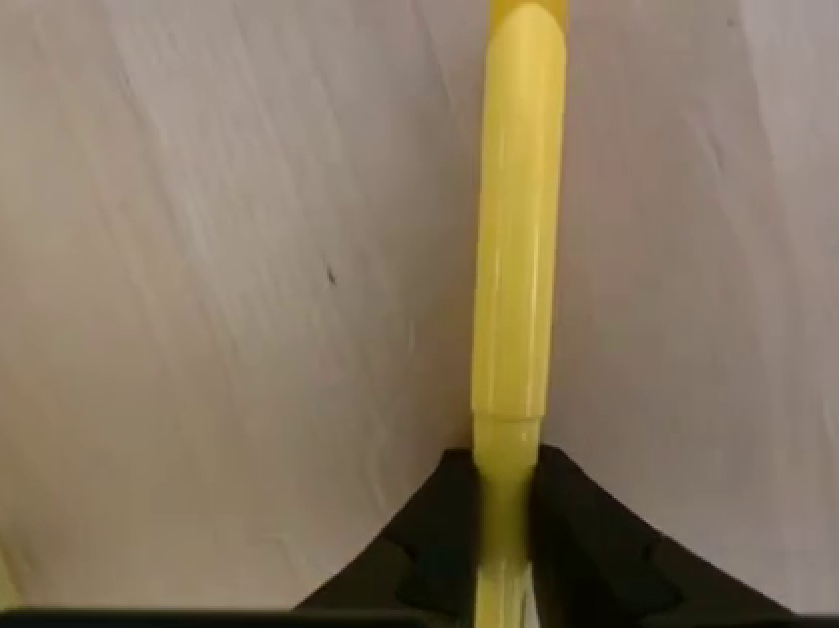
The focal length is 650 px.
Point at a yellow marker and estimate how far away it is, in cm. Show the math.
Location: (524, 59)
Edges: (474, 358), (546, 362)
Span in pixels = sqrt((546 - 474)**2 + (362 - 358)**2) = 72 px
Physical span ~ 1.0 cm
Distance = focal length * physical span / span in pixels = 650 * 1.0 / 72 = 9.0 cm
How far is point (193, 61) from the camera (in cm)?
8.8
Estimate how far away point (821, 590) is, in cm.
10.2
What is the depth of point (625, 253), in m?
0.09
